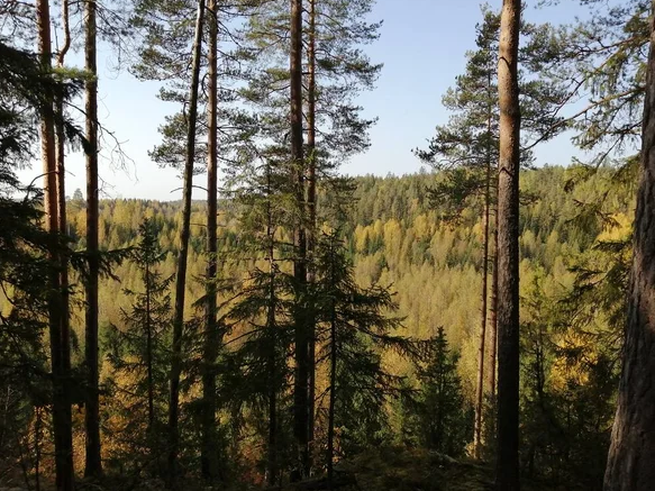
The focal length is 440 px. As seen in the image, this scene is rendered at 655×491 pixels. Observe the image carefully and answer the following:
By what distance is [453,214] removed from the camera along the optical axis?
1307cm

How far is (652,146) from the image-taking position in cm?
257

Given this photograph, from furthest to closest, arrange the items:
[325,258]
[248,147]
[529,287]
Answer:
[529,287] → [248,147] → [325,258]

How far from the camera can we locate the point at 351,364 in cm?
598

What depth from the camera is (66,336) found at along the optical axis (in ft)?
22.9

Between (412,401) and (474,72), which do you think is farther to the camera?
(474,72)

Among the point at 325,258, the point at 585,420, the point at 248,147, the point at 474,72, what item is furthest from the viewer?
the point at 474,72

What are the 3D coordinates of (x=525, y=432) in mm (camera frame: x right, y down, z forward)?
(3185, 3005, 7165)

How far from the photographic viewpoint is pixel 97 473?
8390 millimetres

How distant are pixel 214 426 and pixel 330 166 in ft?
22.9

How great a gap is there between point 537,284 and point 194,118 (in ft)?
39.8

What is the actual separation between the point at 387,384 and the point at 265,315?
2.10 meters

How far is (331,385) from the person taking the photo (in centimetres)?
605

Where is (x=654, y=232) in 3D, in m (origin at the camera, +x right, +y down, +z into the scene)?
(1.84, -0.08, 2.50)

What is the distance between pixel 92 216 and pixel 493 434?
9.67 meters

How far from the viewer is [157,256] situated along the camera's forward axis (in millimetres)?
11049

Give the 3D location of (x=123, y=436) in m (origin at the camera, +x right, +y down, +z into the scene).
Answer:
(-6.05, 5.65, 13.14)

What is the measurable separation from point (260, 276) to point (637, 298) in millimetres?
5082

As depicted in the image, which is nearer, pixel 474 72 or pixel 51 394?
pixel 51 394

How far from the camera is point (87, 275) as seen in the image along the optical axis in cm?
529

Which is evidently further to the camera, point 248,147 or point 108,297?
point 108,297

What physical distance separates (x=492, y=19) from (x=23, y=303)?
11352mm

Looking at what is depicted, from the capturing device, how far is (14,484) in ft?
30.7
